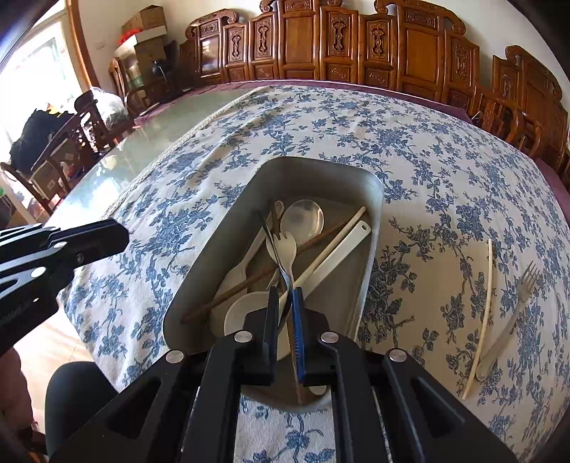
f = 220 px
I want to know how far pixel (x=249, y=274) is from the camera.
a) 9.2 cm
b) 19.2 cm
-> b
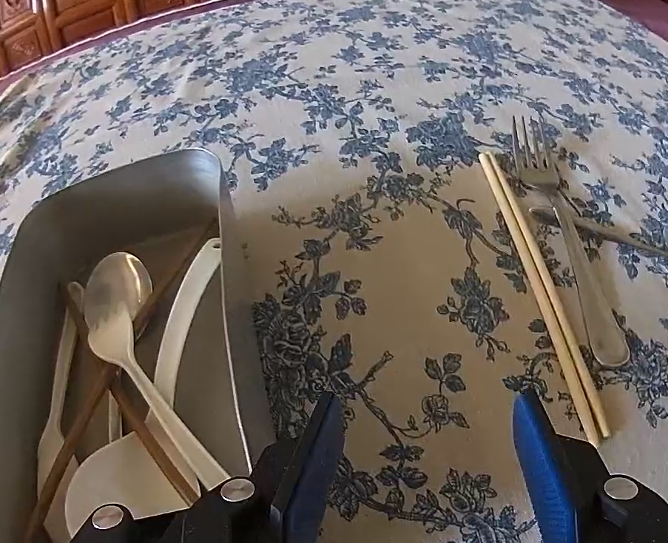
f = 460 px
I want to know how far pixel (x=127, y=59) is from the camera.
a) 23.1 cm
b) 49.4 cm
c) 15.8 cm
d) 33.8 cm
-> b
